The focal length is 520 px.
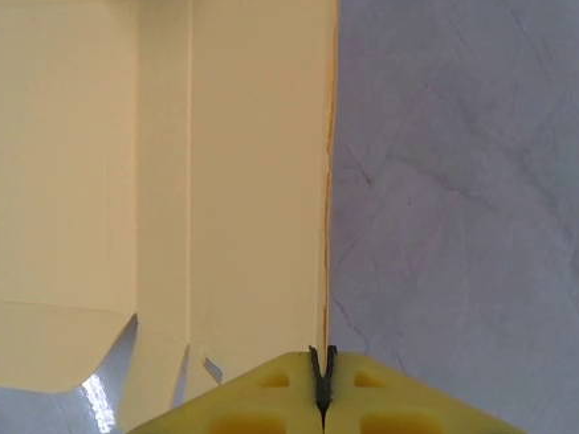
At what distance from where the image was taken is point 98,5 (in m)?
0.24

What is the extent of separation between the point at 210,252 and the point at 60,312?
0.365ft

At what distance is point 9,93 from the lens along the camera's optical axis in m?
0.25

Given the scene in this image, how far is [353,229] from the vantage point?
267 millimetres

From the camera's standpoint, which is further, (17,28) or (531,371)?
(531,371)

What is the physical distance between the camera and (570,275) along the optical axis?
27.0 centimetres

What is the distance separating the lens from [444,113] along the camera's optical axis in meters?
0.26

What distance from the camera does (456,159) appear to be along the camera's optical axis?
0.27 m

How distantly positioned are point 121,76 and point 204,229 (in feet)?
0.32

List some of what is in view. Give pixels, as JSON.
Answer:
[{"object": "box", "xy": [229, 134]}]

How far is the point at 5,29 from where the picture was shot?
24.1cm

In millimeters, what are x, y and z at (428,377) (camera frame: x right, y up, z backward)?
(73, -84, -272)

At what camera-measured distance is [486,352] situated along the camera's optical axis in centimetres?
27.1

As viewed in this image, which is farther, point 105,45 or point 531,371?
point 531,371

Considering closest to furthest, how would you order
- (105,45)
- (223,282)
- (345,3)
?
(223,282) < (105,45) < (345,3)

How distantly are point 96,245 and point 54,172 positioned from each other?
3.9 cm

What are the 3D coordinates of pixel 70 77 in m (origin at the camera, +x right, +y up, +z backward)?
(-0.101, 0.065, -0.243)

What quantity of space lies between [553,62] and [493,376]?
0.553ft
